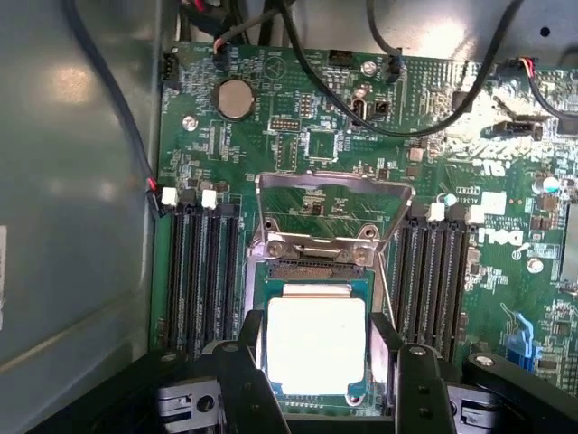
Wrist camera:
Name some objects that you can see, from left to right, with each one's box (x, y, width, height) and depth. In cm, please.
black cable: [61, 0, 95, 184], 15.6 cm
green motherboard: [151, 42, 427, 352], 19.7 cm
black RAM slot: [165, 213, 19, 136], 19.6 cm
black RAM slot: [185, 212, 17, 145], 19.5 cm
black RAM slot: [190, 209, 20, 149], 20.2 cm
black RAM slot: [203, 214, 18, 132], 19.6 cm
black RAM slot: [220, 210, 18, 130], 19.8 cm
black RAM slot: [388, 227, 18, 102], 19.8 cm
black RAM slot: [394, 227, 17, 106], 19.4 cm
black RAM slot: [396, 222, 23, 120], 19.7 cm
black RAM slot: [406, 222, 20, 120], 19.6 cm
black RAM slot: [415, 223, 28, 122], 19.5 cm
black RAM slot: [434, 217, 33, 143], 19.5 cm
black RAM slot: [447, 228, 23, 134], 19.4 cm
black cable: [528, 77, 50, 44], 17.8 cm

